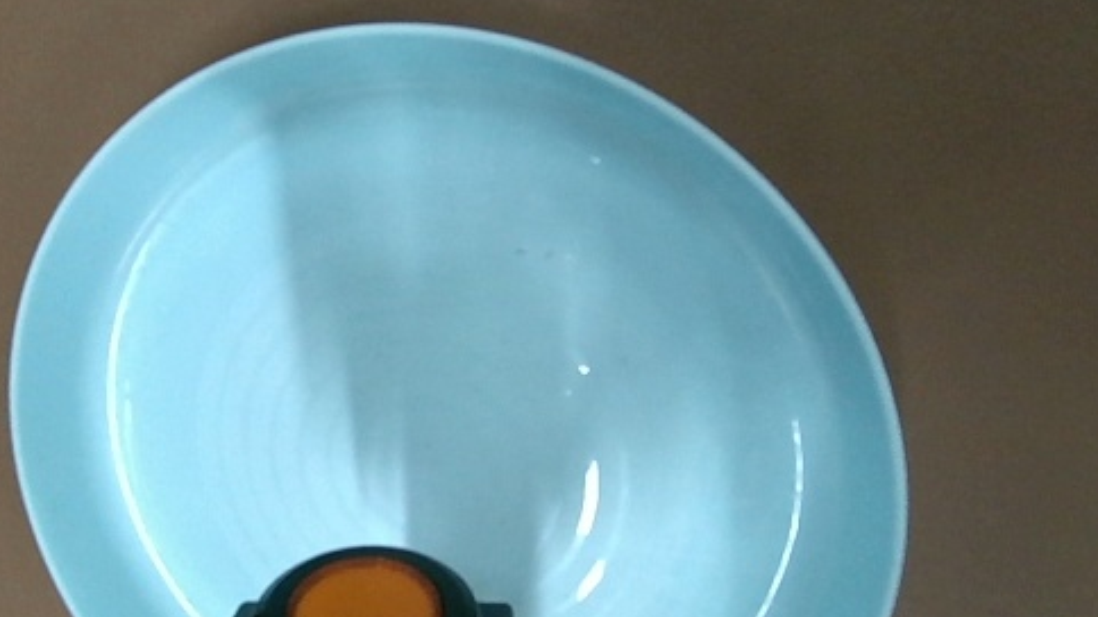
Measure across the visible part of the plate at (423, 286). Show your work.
True size: about 17.6 cm
Opposite edges: (16, 322), (898, 432)
Apparent size = sqrt((898 - 16)^2 + (432 - 322)^2) = 889 px
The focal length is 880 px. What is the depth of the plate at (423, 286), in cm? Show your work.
Distance from the camera = focal length * true size / apparent size = 880 * 17.6 / 889 = 17.4 cm
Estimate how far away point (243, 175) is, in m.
0.180
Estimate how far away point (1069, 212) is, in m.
0.148
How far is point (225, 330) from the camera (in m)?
0.195
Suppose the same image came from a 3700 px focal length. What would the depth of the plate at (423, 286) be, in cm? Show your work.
Distance from the camera = focal length * true size / apparent size = 3700 * 17.6 / 889 = 73.3 cm
